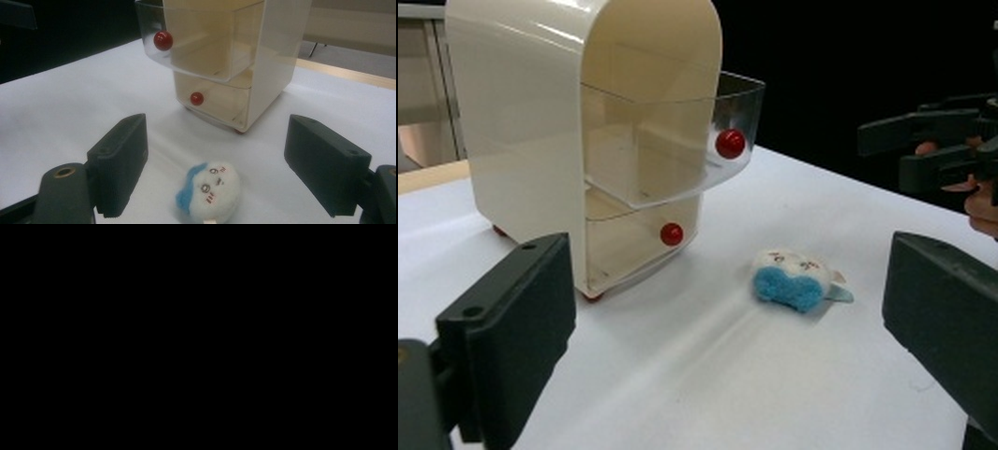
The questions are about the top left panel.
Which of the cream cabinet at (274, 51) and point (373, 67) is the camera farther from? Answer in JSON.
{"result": "point (373, 67)"}

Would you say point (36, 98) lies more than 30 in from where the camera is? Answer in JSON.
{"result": false}

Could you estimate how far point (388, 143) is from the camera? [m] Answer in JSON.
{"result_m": 0.257}

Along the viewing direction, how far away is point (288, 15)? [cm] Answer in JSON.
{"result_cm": 22.3}

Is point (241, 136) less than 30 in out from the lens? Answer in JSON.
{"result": true}

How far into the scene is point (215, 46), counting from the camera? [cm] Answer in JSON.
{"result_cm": 16.7}

